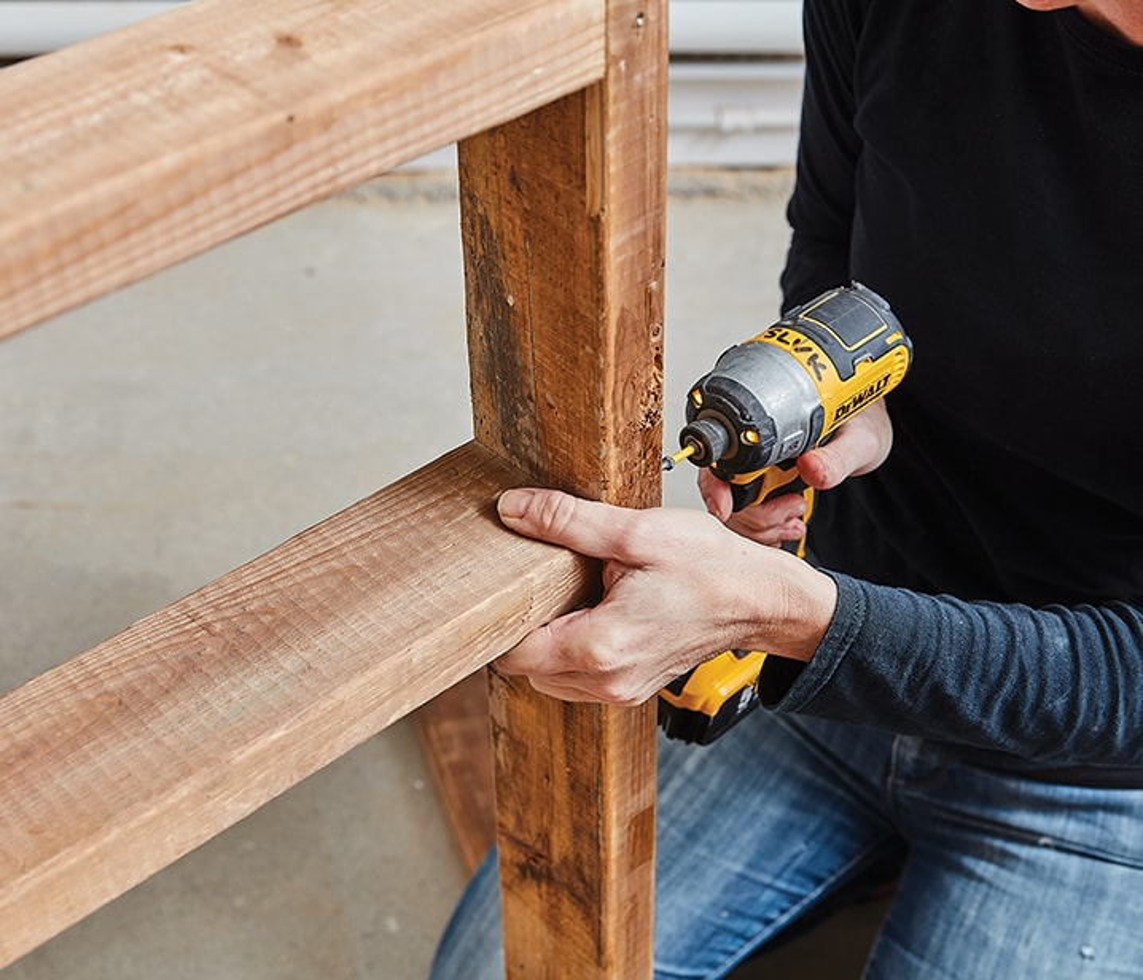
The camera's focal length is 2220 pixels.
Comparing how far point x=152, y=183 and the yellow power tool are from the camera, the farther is the yellow power tool.
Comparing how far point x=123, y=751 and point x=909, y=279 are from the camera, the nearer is point x=123, y=751.
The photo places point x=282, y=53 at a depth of 74.6 cm.
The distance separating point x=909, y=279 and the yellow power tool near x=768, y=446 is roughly 16.8 cm.
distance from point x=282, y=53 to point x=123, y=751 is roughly 26.8 cm
